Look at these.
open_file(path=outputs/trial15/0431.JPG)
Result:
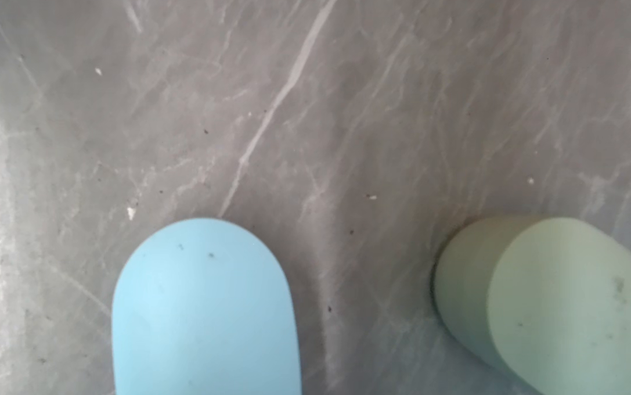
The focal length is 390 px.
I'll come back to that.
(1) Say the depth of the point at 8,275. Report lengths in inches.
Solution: 3.4 inches
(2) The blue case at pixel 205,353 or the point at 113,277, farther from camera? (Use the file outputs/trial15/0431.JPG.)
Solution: The point at 113,277
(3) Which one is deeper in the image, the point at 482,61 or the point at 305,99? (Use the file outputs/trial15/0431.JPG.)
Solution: The point at 482,61
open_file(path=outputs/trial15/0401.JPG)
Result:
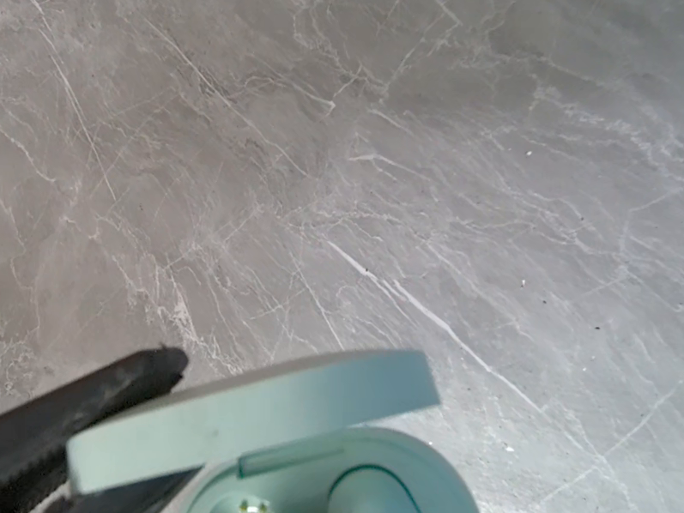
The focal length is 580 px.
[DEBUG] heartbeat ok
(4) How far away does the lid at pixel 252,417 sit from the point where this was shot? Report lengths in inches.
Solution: 2.8 inches
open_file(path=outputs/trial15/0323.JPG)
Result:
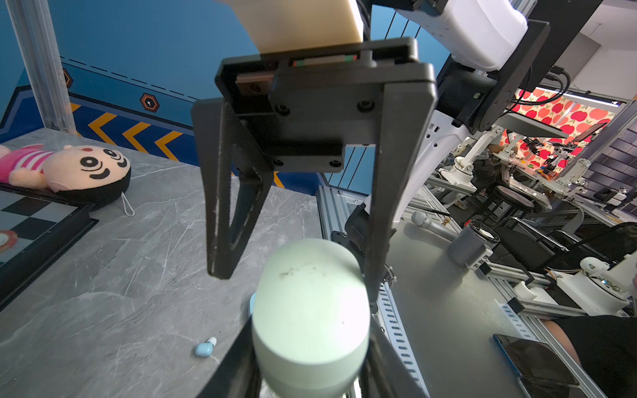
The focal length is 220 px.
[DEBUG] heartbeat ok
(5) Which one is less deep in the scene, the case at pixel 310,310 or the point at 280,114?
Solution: The case at pixel 310,310
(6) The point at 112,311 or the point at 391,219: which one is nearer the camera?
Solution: The point at 391,219
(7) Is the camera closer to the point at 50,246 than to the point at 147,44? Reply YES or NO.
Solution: YES
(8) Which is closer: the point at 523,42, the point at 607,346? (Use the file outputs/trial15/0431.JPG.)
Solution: The point at 607,346
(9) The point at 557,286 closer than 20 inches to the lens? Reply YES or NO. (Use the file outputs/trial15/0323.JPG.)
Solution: NO
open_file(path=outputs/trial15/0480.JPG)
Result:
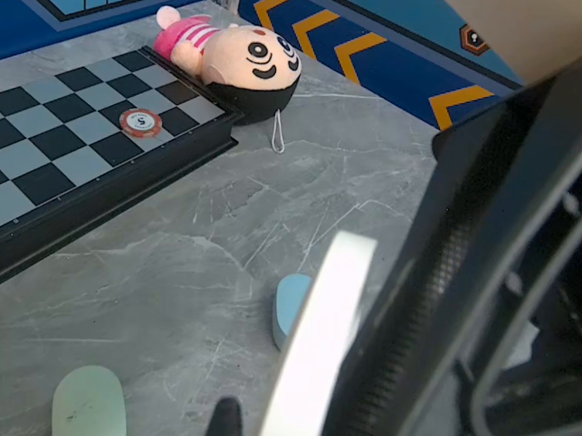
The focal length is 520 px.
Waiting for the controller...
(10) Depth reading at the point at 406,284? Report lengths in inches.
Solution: 4.0 inches
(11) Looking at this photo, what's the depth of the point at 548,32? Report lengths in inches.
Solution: 4.8 inches
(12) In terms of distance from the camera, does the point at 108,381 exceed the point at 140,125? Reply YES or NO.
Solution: NO
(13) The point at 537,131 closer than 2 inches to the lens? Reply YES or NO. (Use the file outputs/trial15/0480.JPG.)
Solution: NO
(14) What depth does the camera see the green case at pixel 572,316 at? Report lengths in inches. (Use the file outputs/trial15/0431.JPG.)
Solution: 4.5 inches
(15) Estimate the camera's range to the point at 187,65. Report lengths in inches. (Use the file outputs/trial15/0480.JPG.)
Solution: 22.0 inches
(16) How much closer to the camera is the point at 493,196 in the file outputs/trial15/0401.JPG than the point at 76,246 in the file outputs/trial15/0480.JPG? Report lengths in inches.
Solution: 6.1 inches
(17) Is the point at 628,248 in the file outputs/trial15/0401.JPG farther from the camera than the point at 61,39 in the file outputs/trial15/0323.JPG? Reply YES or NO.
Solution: NO
